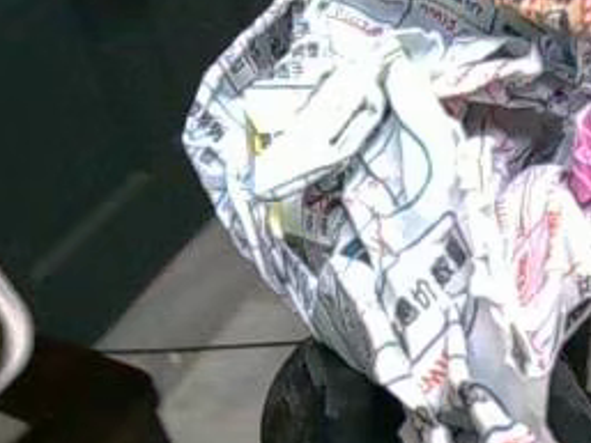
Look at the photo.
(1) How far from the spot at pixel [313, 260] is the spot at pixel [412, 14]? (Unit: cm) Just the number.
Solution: 2.4
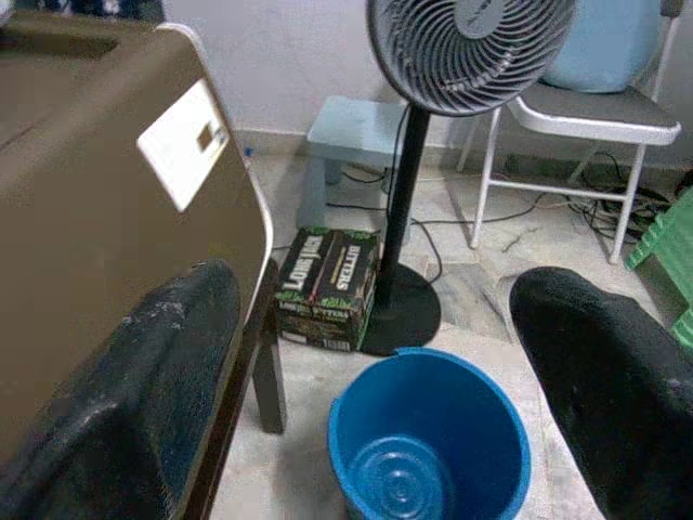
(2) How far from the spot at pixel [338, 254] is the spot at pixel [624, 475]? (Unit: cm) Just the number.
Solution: 86.4
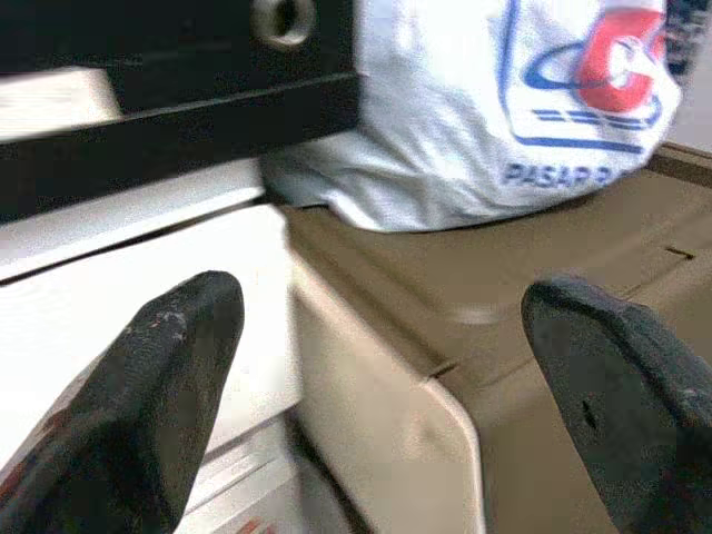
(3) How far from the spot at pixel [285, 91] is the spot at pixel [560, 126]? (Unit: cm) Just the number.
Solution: 18.1
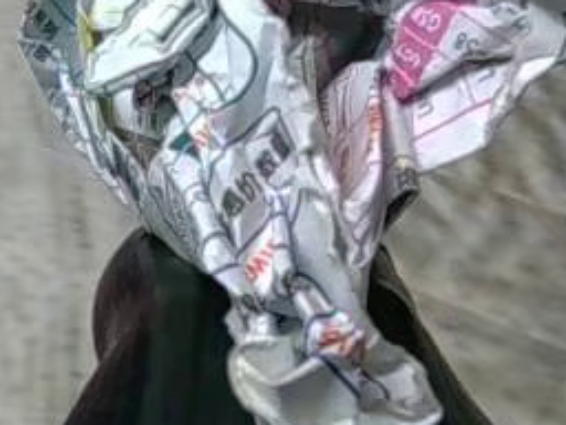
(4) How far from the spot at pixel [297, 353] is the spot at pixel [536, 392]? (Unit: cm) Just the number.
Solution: 44.5
